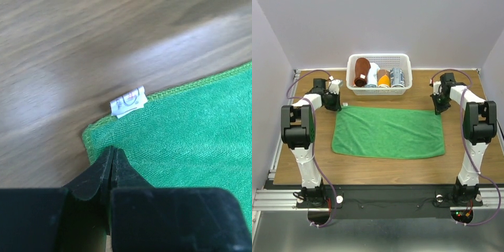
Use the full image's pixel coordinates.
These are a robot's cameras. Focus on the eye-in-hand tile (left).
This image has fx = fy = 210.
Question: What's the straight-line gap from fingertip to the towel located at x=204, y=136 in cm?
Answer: 7.3 centimeters

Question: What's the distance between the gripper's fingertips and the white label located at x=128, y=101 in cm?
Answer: 3.7 centimeters

